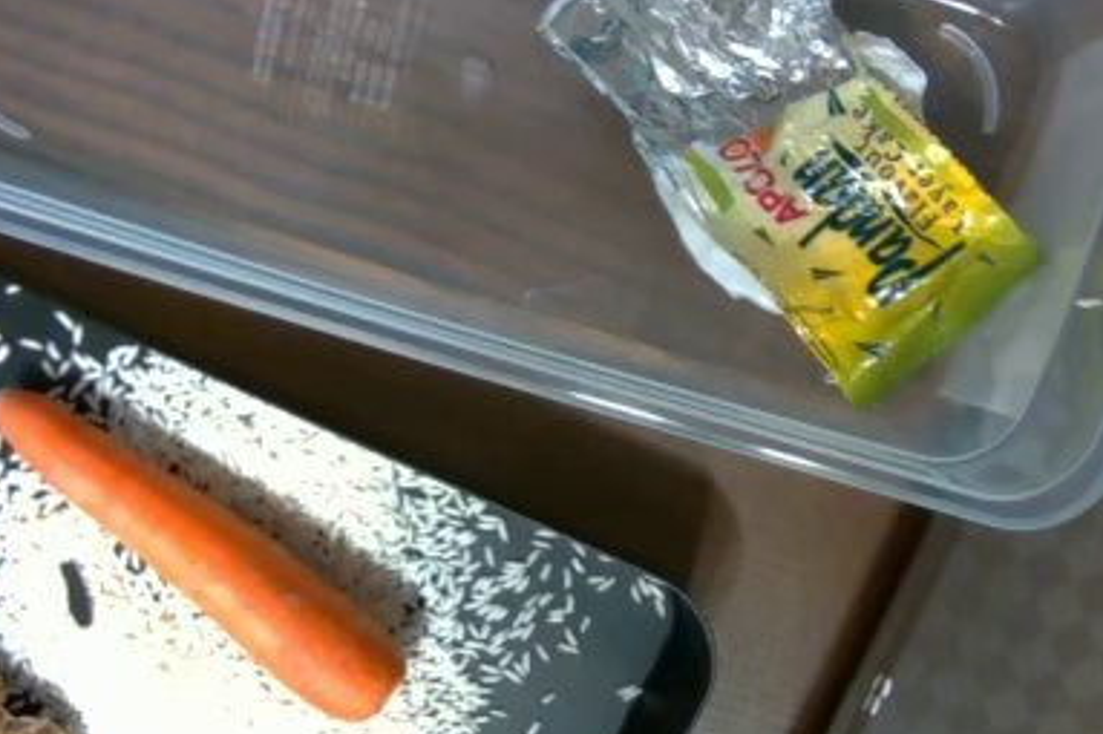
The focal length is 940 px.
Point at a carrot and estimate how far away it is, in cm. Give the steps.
Position in the image: (298, 626)
Opposite edges: (4, 392), (386, 697)
Apparent span = √((386 - 4)² + (697 - 392)²) = 489 px
Physical span ≈ 13.9 cm
Depth = focal length · physical span / apparent span = 940 · 13.9 / 489 = 26.7 cm
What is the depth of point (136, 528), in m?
0.265
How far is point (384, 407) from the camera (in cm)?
27.6
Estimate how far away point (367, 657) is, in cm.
26.5
